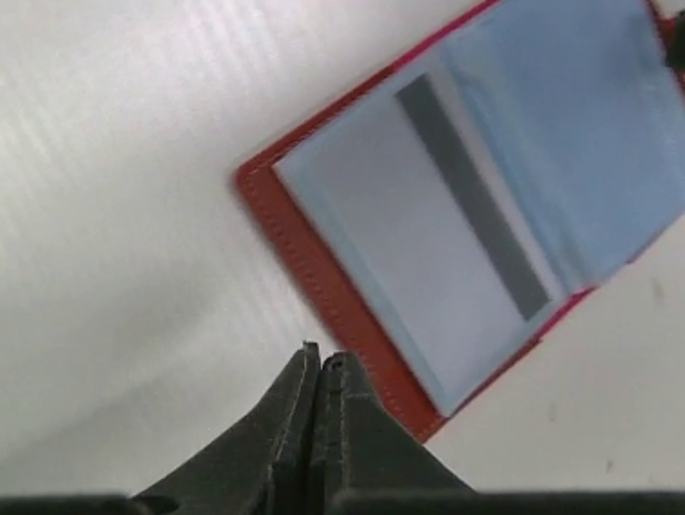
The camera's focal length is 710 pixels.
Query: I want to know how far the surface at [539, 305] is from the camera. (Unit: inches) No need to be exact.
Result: 9 inches
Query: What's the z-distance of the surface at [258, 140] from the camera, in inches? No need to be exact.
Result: 8 inches
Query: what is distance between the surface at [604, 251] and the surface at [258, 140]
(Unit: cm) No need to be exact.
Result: 13 centimeters
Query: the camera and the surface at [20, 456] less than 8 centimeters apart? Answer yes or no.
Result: no
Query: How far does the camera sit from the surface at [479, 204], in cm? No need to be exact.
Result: 22 centimeters
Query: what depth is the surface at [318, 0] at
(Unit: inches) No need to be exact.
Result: 8 inches
